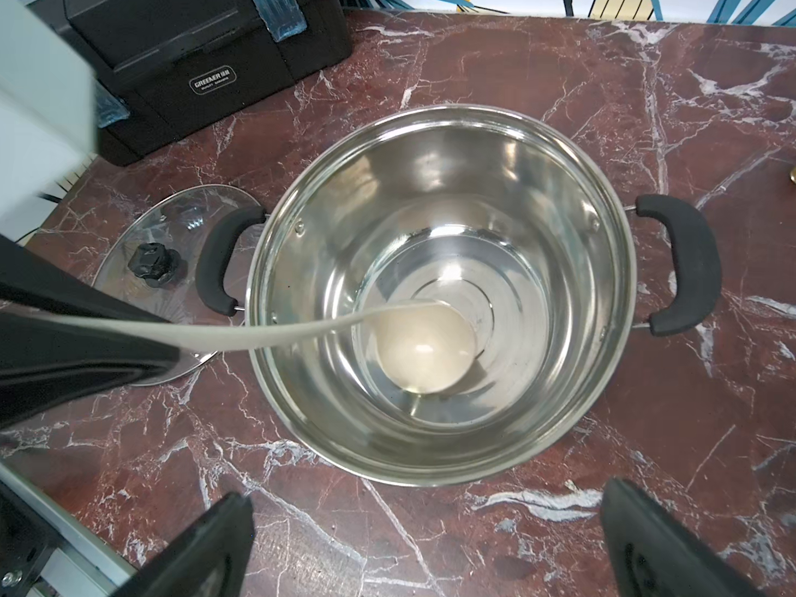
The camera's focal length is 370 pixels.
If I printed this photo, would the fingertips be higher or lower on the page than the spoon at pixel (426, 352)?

lower

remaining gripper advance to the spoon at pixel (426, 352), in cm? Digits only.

18.7

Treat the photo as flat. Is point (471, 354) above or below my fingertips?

above

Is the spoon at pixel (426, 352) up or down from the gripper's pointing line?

down

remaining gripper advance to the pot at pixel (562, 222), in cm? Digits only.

20.7

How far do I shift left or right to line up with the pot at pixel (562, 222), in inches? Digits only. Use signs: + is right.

4.0

